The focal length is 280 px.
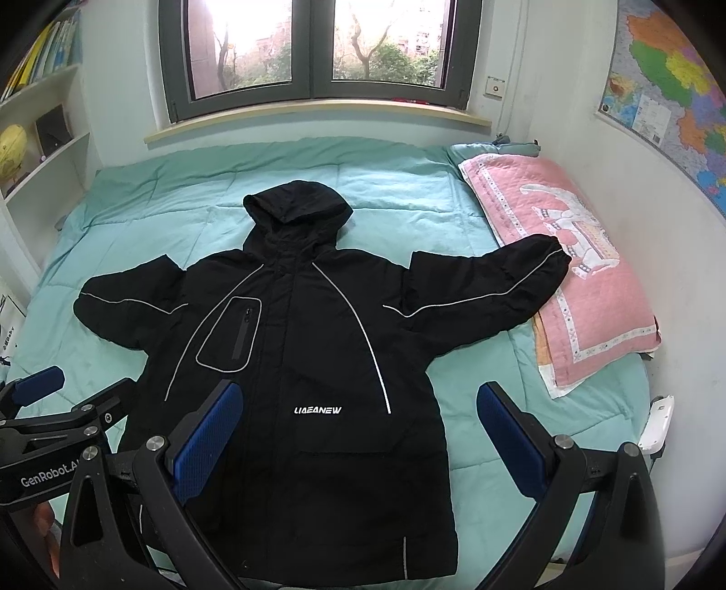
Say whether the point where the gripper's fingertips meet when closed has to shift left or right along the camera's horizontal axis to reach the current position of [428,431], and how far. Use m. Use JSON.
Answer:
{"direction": "right", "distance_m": 0.096}

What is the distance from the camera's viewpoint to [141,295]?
45.7cm

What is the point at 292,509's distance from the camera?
0.29m

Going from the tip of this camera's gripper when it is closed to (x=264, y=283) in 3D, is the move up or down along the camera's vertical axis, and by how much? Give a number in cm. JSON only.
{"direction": "up", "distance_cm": 7.5}

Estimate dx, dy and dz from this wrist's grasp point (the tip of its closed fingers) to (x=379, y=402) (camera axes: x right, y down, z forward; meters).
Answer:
(0.026, 0.114, 0.276)

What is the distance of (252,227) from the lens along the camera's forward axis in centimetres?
64.6

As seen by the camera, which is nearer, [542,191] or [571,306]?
[571,306]

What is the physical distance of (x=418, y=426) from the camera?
1.232ft

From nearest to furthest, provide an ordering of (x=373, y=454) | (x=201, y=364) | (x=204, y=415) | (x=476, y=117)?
(x=204, y=415), (x=373, y=454), (x=201, y=364), (x=476, y=117)

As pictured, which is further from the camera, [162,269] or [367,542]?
[162,269]

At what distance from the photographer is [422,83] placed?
32.27 inches

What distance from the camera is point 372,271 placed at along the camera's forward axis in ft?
1.85

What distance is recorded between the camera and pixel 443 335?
469 mm

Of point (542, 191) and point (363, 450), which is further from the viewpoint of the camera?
point (542, 191)

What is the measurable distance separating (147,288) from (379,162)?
0.78 m

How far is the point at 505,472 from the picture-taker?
0.33 m

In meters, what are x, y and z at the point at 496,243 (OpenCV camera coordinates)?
(0.360, -0.158, 0.674)

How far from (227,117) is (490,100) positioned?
94.1cm

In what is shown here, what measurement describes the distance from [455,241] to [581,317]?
0.36 m

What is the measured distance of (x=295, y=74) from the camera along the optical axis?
0.74 metres

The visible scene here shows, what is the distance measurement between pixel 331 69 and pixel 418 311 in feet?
2.99

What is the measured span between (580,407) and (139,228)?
1.23 metres

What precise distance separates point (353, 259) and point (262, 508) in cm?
48.5

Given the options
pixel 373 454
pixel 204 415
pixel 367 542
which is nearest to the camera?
pixel 204 415

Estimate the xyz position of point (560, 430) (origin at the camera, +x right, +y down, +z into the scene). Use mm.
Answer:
(352, 225, 366)

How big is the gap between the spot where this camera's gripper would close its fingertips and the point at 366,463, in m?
0.28

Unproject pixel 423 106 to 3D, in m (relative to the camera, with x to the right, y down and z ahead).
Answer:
(0.221, -0.694, 0.802)
